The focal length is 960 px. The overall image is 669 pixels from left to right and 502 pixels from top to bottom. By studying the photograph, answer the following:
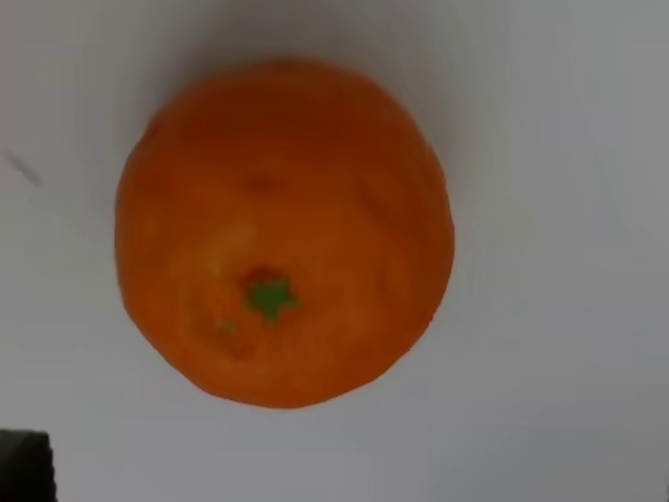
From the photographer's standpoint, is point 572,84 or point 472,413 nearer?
point 572,84

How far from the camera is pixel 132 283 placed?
0.621 feet

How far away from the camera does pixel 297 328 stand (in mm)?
187

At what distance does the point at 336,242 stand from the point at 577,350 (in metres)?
0.106

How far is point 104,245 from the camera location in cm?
24.0

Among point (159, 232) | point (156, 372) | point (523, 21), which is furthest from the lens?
point (156, 372)

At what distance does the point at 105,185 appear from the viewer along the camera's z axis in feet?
0.764

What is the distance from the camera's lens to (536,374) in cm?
26.1

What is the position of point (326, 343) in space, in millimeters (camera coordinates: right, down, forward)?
(-2, 18, 188)

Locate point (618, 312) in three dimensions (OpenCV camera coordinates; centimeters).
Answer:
(7.4, 1.6, 25.3)

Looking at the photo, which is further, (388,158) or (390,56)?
(390,56)

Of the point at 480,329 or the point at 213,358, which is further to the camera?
the point at 480,329

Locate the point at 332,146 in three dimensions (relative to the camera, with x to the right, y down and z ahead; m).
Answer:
(0.000, -0.019, 0.178)

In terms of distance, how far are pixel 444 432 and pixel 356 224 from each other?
0.108m

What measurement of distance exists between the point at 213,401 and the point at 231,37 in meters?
0.099

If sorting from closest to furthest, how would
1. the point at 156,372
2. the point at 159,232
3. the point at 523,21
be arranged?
the point at 159,232 → the point at 523,21 → the point at 156,372

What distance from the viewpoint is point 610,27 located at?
0.220 metres

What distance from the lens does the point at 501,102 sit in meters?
0.227

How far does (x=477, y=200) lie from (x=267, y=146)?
0.256 feet

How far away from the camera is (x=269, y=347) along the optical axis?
189 millimetres

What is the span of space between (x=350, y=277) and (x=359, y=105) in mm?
34

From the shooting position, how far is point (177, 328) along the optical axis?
18.8 centimetres

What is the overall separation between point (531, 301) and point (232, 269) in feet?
0.323
